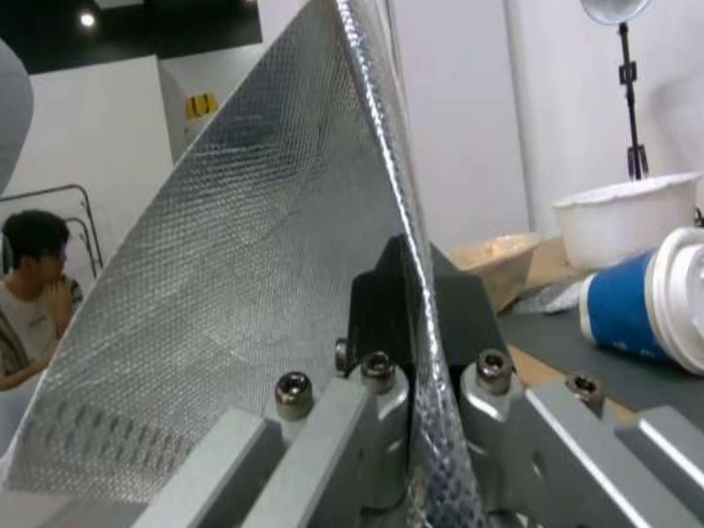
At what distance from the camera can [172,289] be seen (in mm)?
164

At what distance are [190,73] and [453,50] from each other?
467.8 cm

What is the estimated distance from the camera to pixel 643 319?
33.1cm

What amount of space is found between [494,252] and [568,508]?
65.0cm

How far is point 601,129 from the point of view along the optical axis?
104.9cm

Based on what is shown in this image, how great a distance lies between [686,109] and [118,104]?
3221 millimetres

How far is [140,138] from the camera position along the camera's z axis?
9.924ft

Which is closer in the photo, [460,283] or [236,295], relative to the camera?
[460,283]

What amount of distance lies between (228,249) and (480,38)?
4.448ft

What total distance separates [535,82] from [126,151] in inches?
108.47

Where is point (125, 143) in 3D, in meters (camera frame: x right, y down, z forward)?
(-1.569, -0.631, 3.005)

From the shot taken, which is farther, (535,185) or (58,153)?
(58,153)

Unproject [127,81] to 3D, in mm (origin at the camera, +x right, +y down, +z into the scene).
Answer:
(-1564, -955, 3004)

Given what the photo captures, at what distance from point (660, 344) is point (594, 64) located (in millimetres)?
920

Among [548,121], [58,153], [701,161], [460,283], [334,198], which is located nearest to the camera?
[460,283]

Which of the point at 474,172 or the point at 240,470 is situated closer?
the point at 240,470

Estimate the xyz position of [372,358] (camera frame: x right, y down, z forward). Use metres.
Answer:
(0.005, 0.016, 0.099)

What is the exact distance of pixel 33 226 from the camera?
1729mm

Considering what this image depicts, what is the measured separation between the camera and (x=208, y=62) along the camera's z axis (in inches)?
208.66

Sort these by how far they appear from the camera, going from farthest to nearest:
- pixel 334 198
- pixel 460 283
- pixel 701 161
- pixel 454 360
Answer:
pixel 701 161, pixel 334 198, pixel 460 283, pixel 454 360

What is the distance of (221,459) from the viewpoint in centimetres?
7.3

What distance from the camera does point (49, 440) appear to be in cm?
15.9

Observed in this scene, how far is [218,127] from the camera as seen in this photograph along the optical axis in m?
0.15
